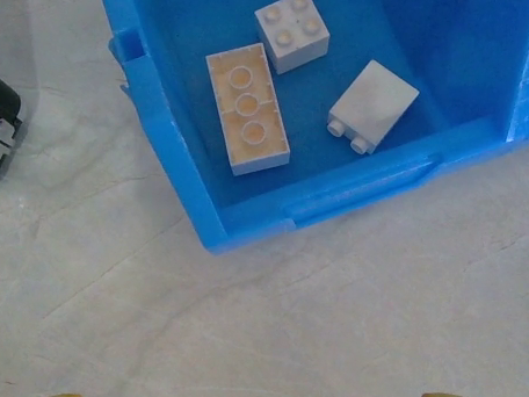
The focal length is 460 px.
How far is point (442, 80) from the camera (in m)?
0.230
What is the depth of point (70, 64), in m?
0.282
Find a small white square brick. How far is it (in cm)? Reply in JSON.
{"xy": [294, 31], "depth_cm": 24.7}
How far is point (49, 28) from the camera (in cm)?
28.6
